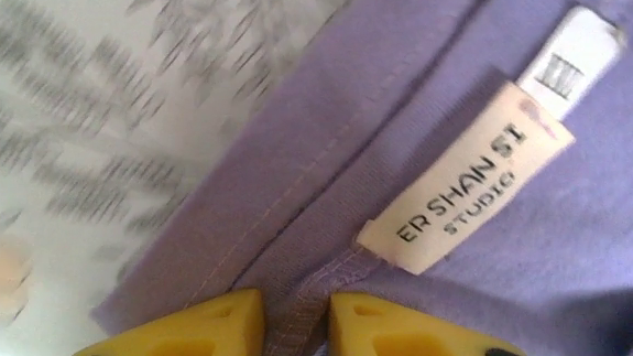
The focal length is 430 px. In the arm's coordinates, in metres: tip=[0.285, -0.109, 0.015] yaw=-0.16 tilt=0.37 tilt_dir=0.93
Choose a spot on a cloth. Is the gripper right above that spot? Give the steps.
Cloth: pixel (406, 66)
Spot straight below the gripper: (292, 306)
Offset right in the picture ≈ 0.023 m
Offset up in the picture ≈ 0.051 m
Picture right, in the arm's axes = (cos(yaw), sin(yaw)) = (cos(-0.16), sin(-0.16)) = (0.987, -0.159)
Picture up, in the arm's axes = (-sin(yaw), cos(yaw)) = (0.159, 0.987)
Move = offset right * picture right + offset up * picture up = 0.023 * (0.987, -0.159) + 0.051 * (0.159, 0.987) = (0.031, 0.047) m
New position = tip + move = (0.285, -0.109) + (0.031, 0.047) = (0.316, -0.062) m
Length of the move = sqrt(0.031^2 + 0.047^2) = 0.056 m
Lined up (within 0.02 m)? 0.056 >= 0.02, so no
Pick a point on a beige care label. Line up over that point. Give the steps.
Beige care label: pixel (514, 138)
Spot straight below the gripper: (292, 306)
Offset right in the picture ≈ 0.045 m
Offset up in the picture ≈ 0.037 m
Picture right, in the arm's axes = (cos(yaw), sin(yaw)) = (cos(-0.16), sin(-0.16)) = (0.987, -0.159)
Picture up, in the arm's axes = (-sin(yaw), cos(yaw)) = (0.159, 0.987)
Move = offset right * picture right + offset up * picture up = 0.045 * (0.987, -0.159) + 0.037 * (0.159, 0.987) = (0.050, 0.029) m
New position = tip + move = (0.285, -0.109) + (0.050, 0.029) = (0.335, -0.080) m
Length of the move = sqrt(0.050^2 + 0.029^2) = 0.058 m
Lined up already (within 0.02 m)? 0.058 >= 0.02, so no
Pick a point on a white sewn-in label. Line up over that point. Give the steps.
White sewn-in label: pixel (585, 44)
Spot straight below the gripper: (292, 306)
Offset right in the picture ≈ 0.060 m
Offset up in the picture ≈ 0.055 m
Picture right, in the arm's axes = (cos(yaw), sin(yaw)) = (cos(-0.16), sin(-0.16)) = (0.987, -0.159)
Picture up, in the arm's axes = (-sin(yaw), cos(yaw)) = (0.159, 0.987)
Move = offset right * picture right + offset up * picture up = 0.060 * (0.987, -0.159) + 0.055 * (0.159, 0.987) = (0.068, 0.045) m
New position = tip + move = (0.285, -0.109) + (0.068, 0.045) = (0.353, -0.064) m
Length of the move = sqrt(0.068^2 + 0.045^2) = 0.082 m
Lined up already (within 0.02 m)? 0.082 >= 0.02, so no
